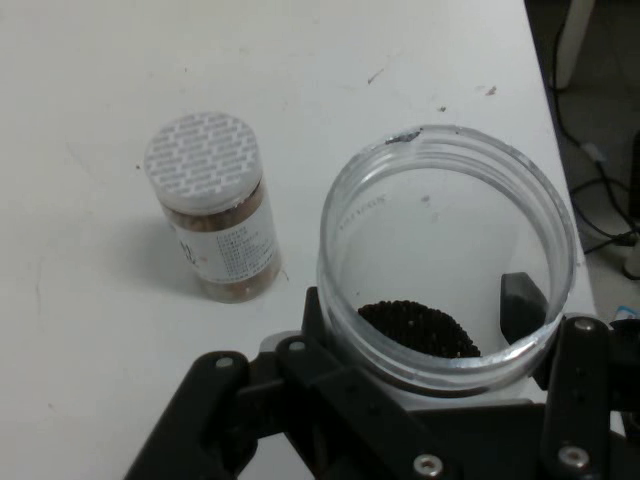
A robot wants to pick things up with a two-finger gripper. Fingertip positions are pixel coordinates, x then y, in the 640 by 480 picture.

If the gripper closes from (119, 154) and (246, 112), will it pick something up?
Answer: No

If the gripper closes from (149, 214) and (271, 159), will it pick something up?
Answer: Yes

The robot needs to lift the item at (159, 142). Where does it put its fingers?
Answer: [[141, 209], [280, 166]]

